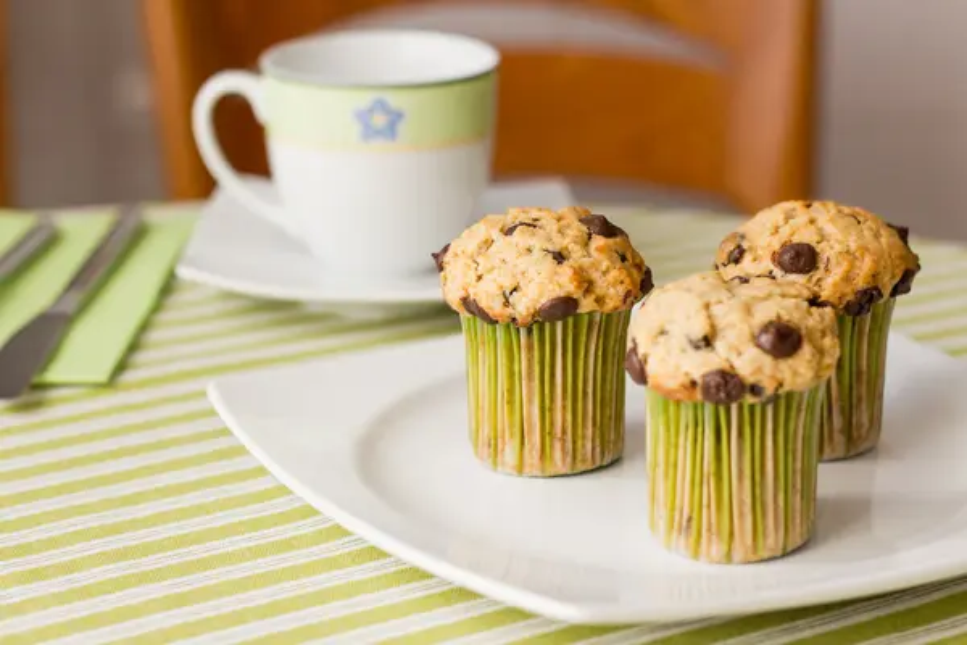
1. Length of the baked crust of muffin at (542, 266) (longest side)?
5.7 cm
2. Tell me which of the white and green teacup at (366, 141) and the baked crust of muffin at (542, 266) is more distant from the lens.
the white and green teacup
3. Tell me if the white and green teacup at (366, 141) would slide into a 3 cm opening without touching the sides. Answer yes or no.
no
